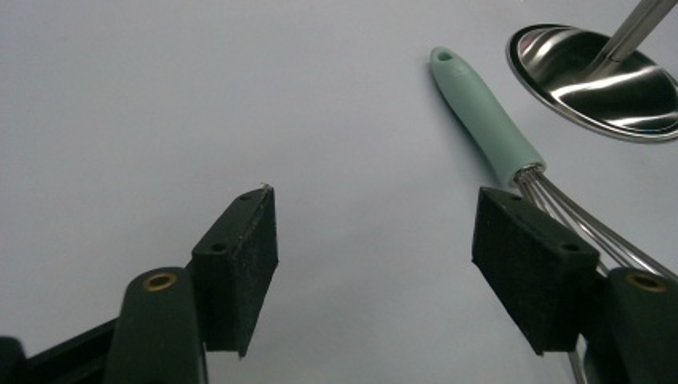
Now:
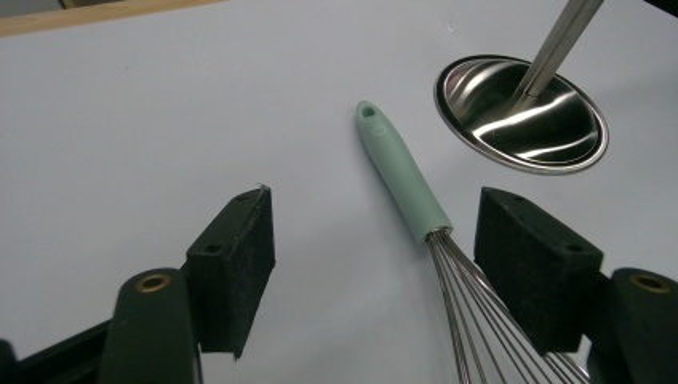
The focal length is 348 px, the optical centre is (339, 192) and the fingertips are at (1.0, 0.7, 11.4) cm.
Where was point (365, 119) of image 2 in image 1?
[441, 62]
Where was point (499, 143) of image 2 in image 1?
[580, 105]
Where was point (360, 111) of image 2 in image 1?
[435, 55]
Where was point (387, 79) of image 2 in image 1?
[458, 34]
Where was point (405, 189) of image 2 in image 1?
[490, 127]
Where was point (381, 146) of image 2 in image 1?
[460, 86]
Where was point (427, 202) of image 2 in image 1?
[515, 139]
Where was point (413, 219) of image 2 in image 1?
[497, 158]
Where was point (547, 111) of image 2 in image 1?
[634, 78]
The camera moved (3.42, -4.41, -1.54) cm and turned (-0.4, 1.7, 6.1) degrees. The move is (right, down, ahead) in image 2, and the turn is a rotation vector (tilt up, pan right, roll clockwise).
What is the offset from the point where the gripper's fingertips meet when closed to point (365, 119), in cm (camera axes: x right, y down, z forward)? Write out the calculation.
Match in image 1: (441, 62)
Lens distortion: small
Without the rotation = (441, 62) rotated by (0.4, -1.7, -6.1) degrees = (416, 51)
Disparity in y = 51 - 119 = -68 px
Pixels from centre = 51 - 192 = -141 px
Depth = (focal length * move down - pixels from centre * move ahead) / disparity = (348 * (-4.41) - (-141) * (-1.54)) / (-68) = (-1534.68 - 217.14) / (-68) = -1751.82 / (-68) = 25.8 cm
Right of the camera = (x - centre x) * depth / focal length = (365 - 339) * 25.8 / 348 = 1.9 cm
Down from the camera = (y - centre y) * depth / focal length = (119 - 192) * 25.8 / 348 = -5.4 cm
Offset = (right, down, depth) - fingertips = (1.9, -5.4, 25.8) - (1.0, 0.7, 11.4) = (0.9, -6.1, 14.4) cm
Between the fingers? no
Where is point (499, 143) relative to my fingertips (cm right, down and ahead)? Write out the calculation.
Match in image 1: (580, 105)
Lens distortion: small
Without the rotation = (580, 105) rotated by (0.4, -1.7, -6.1) degrees = (555, 80)
Disparity in y = 80 - 143 = -63 px
Pixels from centre = 80 - 192 = -112 px
Depth = (focal length * move down - pixels from centre * move ahead) / disparity = (348 * (-4.41) - (-112) * (-1.54)) / (-63) = (-1534.68 - 172.48) / (-63) = -1707.16 / (-63) = 27.1 cm
Right of the camera = (x - centre x) * depth / focal length = (499 - 339) * 27.1 / 348 = 12.5 cm
Down from the camera = (y - centre y) * depth / focal length = (143 - 192) * 27.1 / 348 = -3.8 cm
Offset = (right, down, depth) - fingertips = (12.5, -3.8, 27.1) - (1.0, 0.7, 11.4) = (11.5, -4.5, 15.7) cm
Between the fingers? no
